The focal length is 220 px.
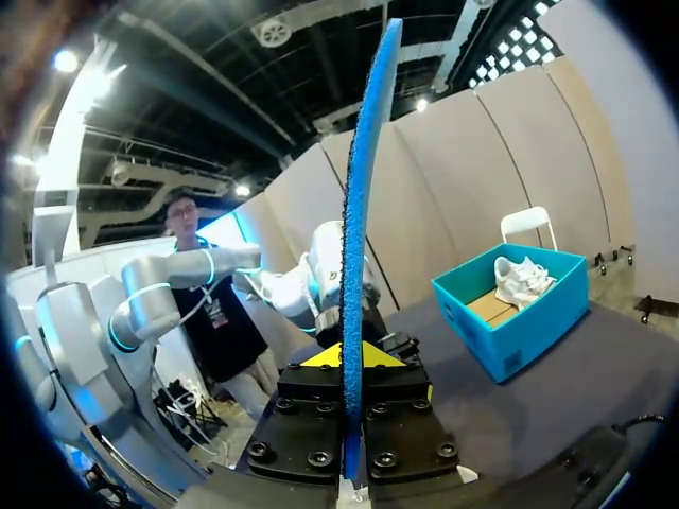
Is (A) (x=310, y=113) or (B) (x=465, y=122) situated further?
(A) (x=310, y=113)

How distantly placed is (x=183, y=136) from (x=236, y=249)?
4.646 meters

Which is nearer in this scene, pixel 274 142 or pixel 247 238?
pixel 247 238

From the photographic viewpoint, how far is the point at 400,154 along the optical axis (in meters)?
1.661

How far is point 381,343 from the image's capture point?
0.269 m

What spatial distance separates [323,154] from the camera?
154.8 centimetres

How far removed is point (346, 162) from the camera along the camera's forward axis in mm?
1634

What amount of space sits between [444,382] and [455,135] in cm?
180.4

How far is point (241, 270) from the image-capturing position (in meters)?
0.614

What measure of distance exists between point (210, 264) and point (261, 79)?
175.58 inches

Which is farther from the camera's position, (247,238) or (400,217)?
(247,238)

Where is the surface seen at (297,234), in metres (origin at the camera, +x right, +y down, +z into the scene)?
(-0.505, -0.230, 1.923)

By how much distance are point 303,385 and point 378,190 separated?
5.527 feet

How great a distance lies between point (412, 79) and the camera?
4071 millimetres

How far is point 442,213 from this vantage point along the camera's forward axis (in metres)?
1.747

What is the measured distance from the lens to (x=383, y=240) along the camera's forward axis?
1.667 metres

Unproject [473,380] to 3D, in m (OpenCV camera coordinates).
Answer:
(0.251, 0.252, 0.374)
